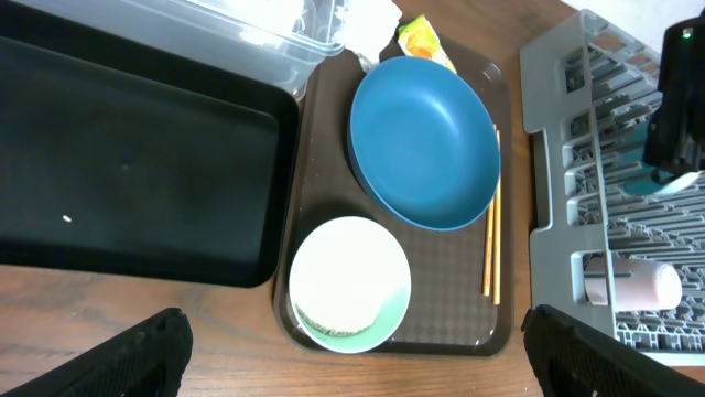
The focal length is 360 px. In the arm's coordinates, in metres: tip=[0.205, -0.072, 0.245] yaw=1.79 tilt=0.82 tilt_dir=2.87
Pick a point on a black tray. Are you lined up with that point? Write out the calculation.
Black tray: pixel (148, 138)
Spot straight below the gripper: (225, 297)
Gap right in the picture ≈ -0.078 m
Gap up in the picture ≈ 0.136 m
Picture right, in the arm's axes = (cos(yaw), sin(yaw)) = (cos(1.79), sin(1.79)) = (-0.217, 0.976)
Picture up, in the arm's axes = (-sin(yaw), cos(yaw)) = (-0.976, -0.217)
Move = gap right × picture right + gap up × picture up = -0.078 × (-0.217, 0.976) + 0.136 × (-0.976, -0.217) = (-0.116, -0.106) m
New position = tip + move = (0.205, -0.072) + (-0.116, -0.106) = (0.089, -0.178) m
Distance to move = √((-0.116)² + (-0.106)²) = 0.157 m
Lined up (within 0.02 m)? 0.157 ≥ 0.02, so no
